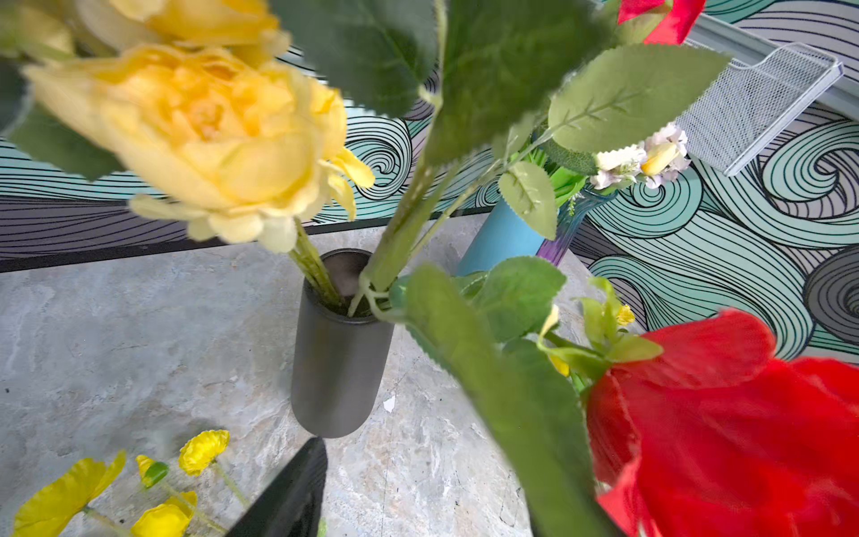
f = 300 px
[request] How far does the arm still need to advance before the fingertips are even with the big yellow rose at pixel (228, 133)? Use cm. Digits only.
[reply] 1.9
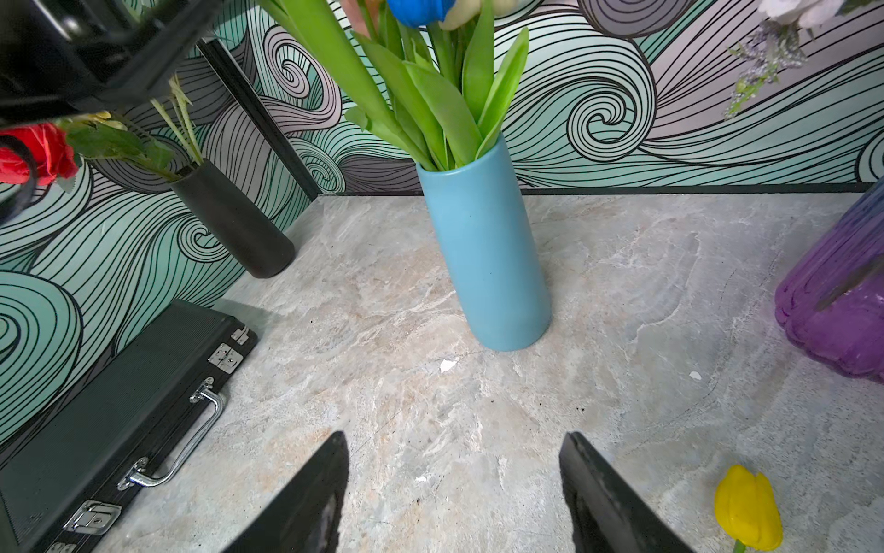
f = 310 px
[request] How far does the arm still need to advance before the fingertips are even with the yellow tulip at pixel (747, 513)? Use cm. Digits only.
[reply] 5.8
